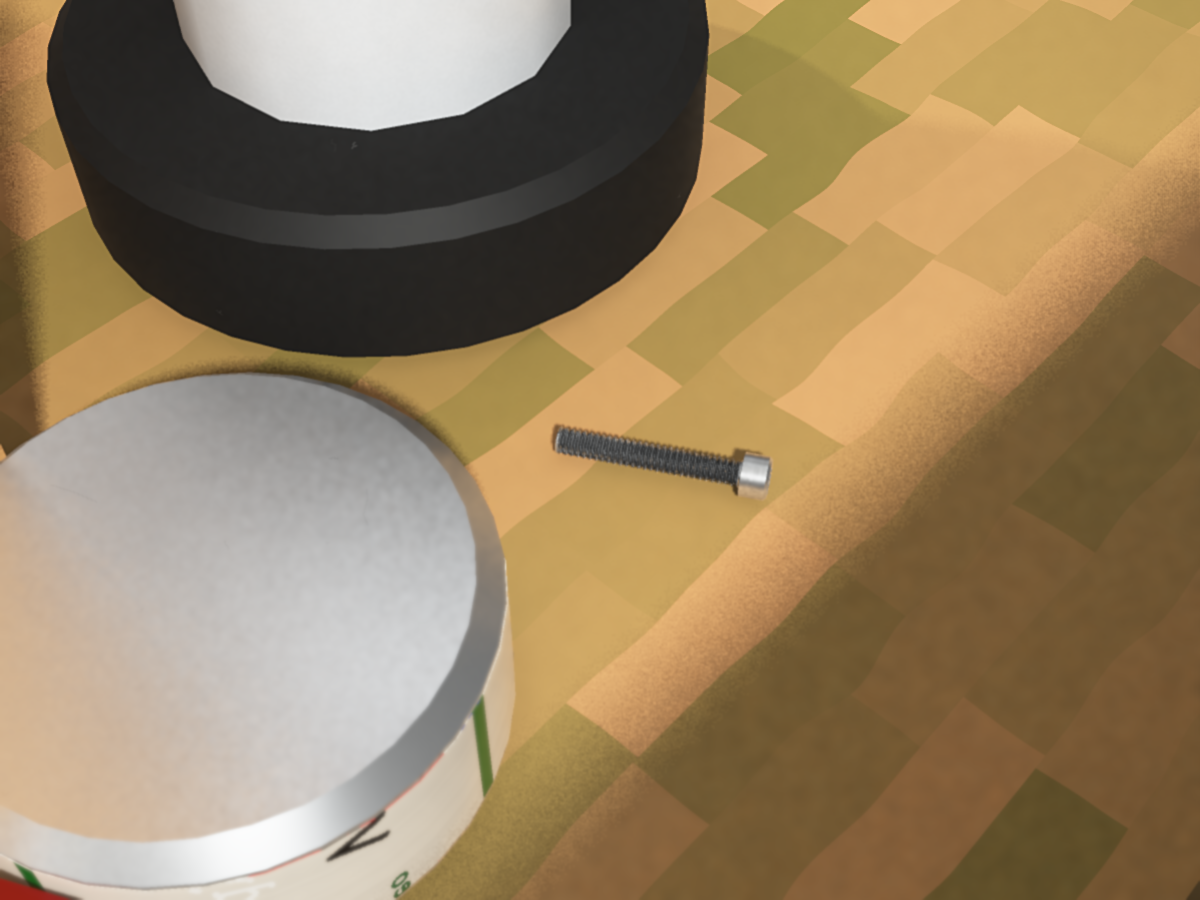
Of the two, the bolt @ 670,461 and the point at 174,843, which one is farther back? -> bolt @ 670,461
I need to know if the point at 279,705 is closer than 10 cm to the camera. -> no
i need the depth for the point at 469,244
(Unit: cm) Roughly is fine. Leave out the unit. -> 26
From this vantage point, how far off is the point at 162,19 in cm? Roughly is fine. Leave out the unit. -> 29
